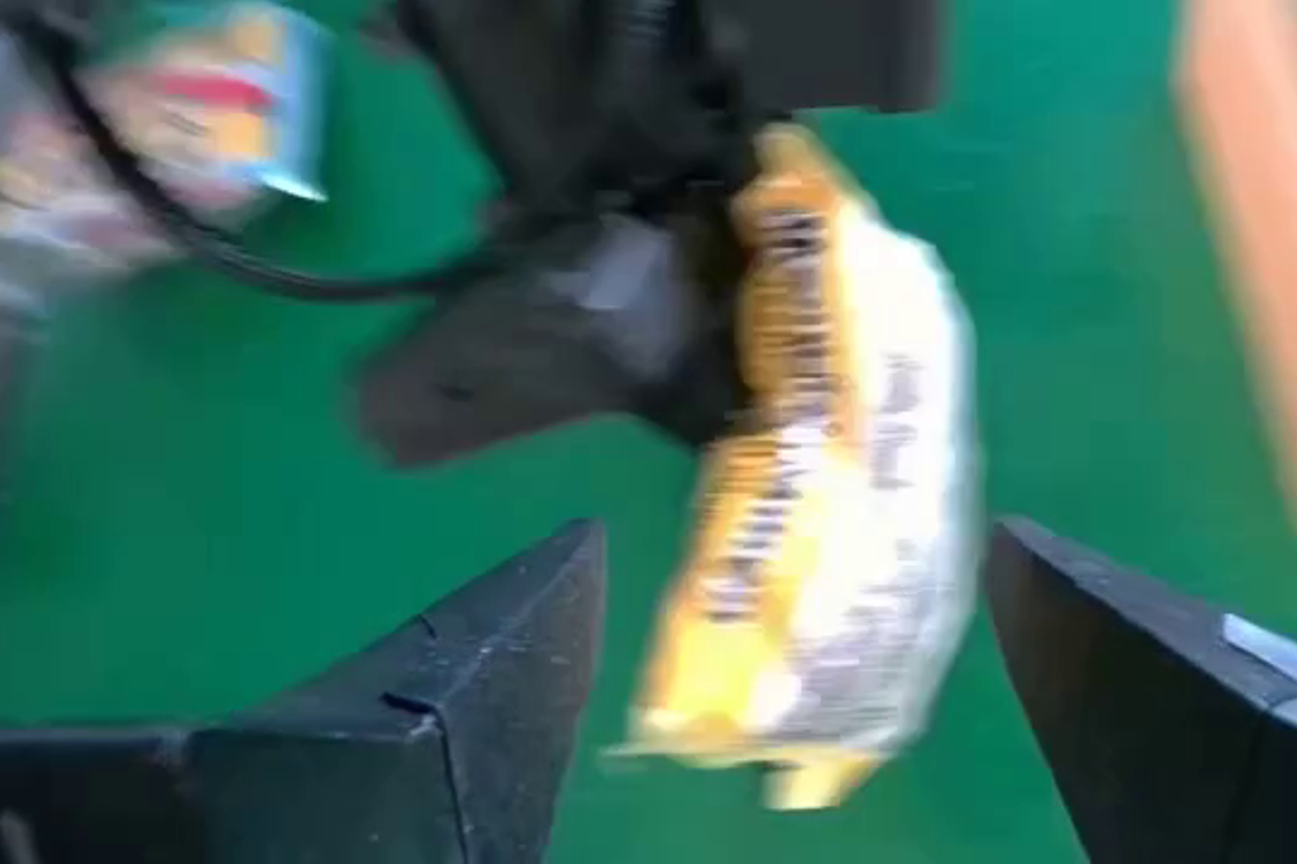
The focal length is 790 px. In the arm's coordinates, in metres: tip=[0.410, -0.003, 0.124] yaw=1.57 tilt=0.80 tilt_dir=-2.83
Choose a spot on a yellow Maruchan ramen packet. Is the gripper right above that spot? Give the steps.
Yellow Maruchan ramen packet: pixel (821, 598)
Going straight down, the gripper lands at: (833, 583)
Error right in the picture ≈ -0.002 m
Error up in the picture ≈ -0.002 m
Picture right, in the arm's axes = (cos(yaw), sin(yaw)) = (cos(1.57), sin(1.57)) = (0.001, 1.000)
Picture up, in the arm's axes = (-sin(yaw), cos(yaw)) = (-1.000, 0.001)
Move = error right × picture right + error up × picture up = -0.002 × (0.001, 1.000) + (-0.002) × (-1.000, 0.001) = (0.002, -0.002) m
Goal = tip + move = (0.410, -0.003) + (0.002, -0.002) = (0.412, -0.005) m
Length of the move = √(0.002² + (-0.002)²) = 0.003 m
Lined up (within 0.02 m)? 0.003 < 0.02, so yes
